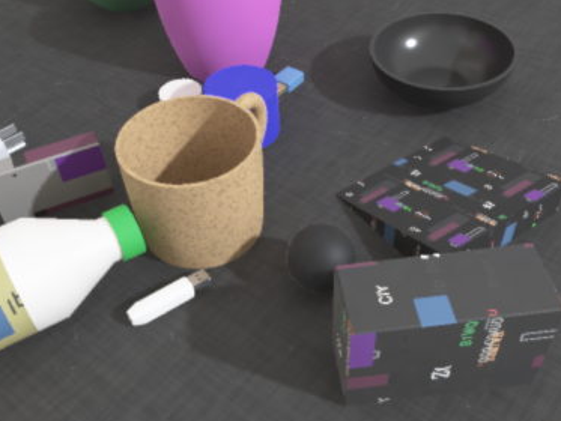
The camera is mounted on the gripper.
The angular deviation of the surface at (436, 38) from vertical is 36°.
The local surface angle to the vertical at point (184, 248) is 4°.
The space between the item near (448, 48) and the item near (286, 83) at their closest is 54 mm.
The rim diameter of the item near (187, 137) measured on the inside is 77 mm.
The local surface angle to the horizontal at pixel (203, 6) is 87°.
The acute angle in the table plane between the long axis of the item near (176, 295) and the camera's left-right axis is 36°.
